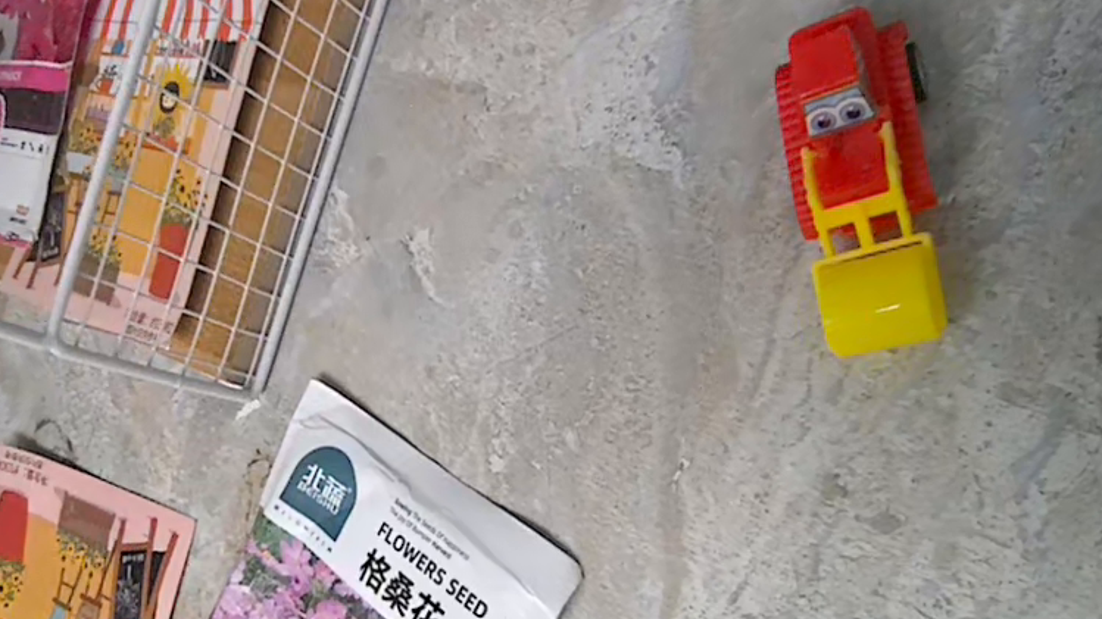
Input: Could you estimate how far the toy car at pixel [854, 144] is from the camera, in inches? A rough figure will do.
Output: Roughly 9 inches
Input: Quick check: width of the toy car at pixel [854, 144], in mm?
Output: Roughly 29 millimetres
